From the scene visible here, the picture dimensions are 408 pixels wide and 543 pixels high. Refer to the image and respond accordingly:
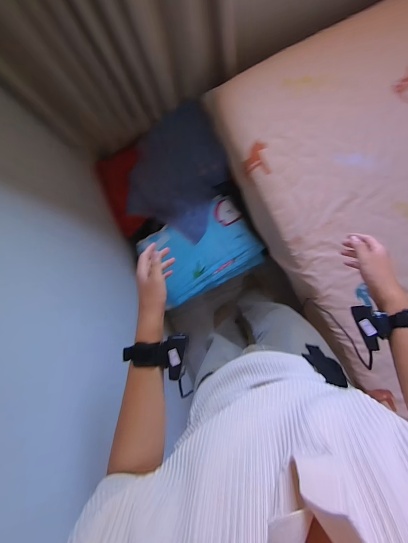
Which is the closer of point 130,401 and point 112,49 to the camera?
point 130,401

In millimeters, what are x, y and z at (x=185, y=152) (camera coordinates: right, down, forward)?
(-83, -531, 1137)

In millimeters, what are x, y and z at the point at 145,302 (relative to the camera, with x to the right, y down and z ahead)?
(-99, 50, 454)

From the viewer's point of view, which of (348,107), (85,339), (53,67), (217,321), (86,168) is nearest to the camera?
(85,339)

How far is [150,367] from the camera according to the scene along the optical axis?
436 mm

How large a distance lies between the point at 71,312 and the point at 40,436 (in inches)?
8.29

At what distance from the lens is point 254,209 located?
1112mm

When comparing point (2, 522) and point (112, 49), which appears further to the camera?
point (112, 49)

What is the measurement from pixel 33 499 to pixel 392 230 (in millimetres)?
1177

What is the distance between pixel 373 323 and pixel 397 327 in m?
0.032

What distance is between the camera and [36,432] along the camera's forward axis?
471 millimetres

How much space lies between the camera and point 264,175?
95.8 cm

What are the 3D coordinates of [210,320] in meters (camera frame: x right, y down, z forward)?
(0.035, 0.264, 1.514)

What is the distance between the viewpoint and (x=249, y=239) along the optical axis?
1.208m

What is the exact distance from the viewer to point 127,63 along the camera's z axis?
85.0 cm

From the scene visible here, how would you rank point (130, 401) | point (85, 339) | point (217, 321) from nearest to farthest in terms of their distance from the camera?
point (130, 401), point (85, 339), point (217, 321)

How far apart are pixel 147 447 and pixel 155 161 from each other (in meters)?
1.098

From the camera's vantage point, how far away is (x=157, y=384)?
434 mm

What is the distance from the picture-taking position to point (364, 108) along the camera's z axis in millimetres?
923

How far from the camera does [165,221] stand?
1292mm

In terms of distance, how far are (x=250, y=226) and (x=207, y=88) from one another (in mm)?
626

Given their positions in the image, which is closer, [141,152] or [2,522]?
[2,522]

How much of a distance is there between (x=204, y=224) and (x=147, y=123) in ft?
1.735
